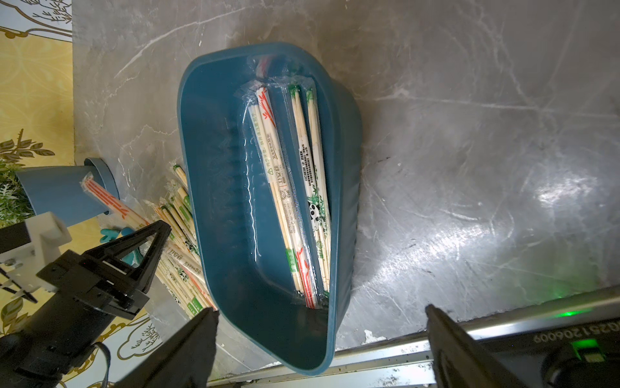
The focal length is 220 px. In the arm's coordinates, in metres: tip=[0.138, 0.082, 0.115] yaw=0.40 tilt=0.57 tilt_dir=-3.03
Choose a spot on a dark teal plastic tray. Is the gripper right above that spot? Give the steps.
Dark teal plastic tray: at (237, 228)
Going straight down, the gripper lands at: (384, 221)
Error right in the image ≈ -0.157 m
Error up in the image ≈ -0.035 m
Image right, in the arm's axes = (cos(yaw), sin(yaw)) = (cos(0.40), sin(0.40)) = (0.921, 0.389)
Image up, in the arm's axes = (-sin(yaw), cos(yaw)) = (-0.389, 0.921)
Move = error right · image right + error up · image up = -0.157 · (0.921, 0.389) + (-0.035) · (-0.389, 0.921) = (-0.131, -0.093) m
Target = tip + move = (0.138, 0.082) + (-0.131, -0.093) = (0.007, -0.011) m
Length of the move = √((-0.131)² + (-0.093)²) = 0.161 m
Lined up (within 0.02 m)? 0.161 ≥ 0.02, so no
